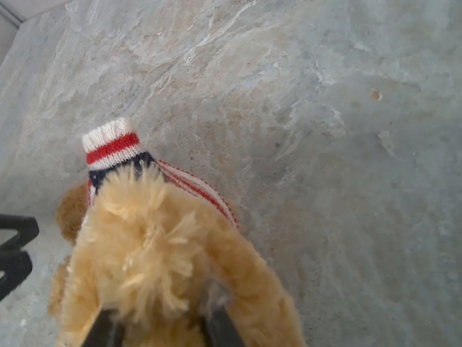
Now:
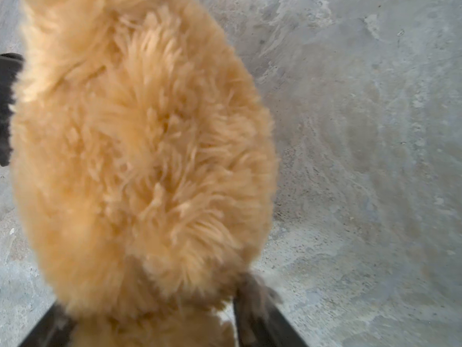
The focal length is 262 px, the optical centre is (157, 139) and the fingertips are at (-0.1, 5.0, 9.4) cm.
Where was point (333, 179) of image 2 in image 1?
[364, 306]
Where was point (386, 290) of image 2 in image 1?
out of view
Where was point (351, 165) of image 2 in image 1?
[382, 291]
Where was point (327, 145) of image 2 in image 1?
[354, 265]
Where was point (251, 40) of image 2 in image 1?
[267, 142]
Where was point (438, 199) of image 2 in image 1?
out of view
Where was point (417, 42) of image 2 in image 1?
[433, 164]
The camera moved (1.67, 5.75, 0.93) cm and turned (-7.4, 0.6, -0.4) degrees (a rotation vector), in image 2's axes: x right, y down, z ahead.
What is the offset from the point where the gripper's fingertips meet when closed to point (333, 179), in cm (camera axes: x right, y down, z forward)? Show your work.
Match in image 1: (364, 306)
Lens distortion: small, but non-square pixels can throw off triangulation
Depth ≈ 18.6 cm
Right of the camera = (x - centre x) * depth / focal length = (333 - 157) * 18.6 / 262 = 12.5 cm
Down from the camera = (y - centre y) * depth / focal length = (179 - 139) * 18.6 / 262 = 2.8 cm
From the fingertips = (right, down, depth) - fingertips = (12.5, 2.8, 18.6) - (-0.1, 5.0, 9.4) = (12.6, -2.2, 9.2) cm
Is that point where the fingertips would close? no
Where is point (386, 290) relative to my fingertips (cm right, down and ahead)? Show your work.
Match in image 1: out of view, so can't triangulate
Depth ≈ 15.7 cm
Right of the camera ≈ 13.8 cm
Down from the camera ≈ 8.5 cm
From the fingertips = (right, down, depth) - fingertips = (13.8, 8.5, 15.7) - (-0.1, 5.0, 9.4) = (13.9, 3.5, 6.3) cm
Is that point where the fingertips would close? no
